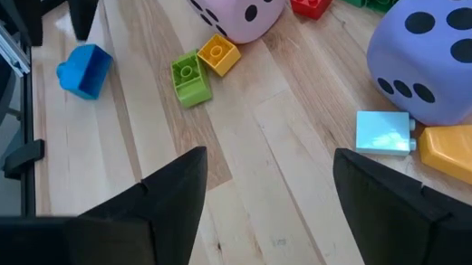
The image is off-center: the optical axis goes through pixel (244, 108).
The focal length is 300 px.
Assuming camera axes x right, y down, z forward, what's the position vector of the purple die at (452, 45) with respect to the gripper fingertips, in mm?
Answer:
(115, -57, 67)
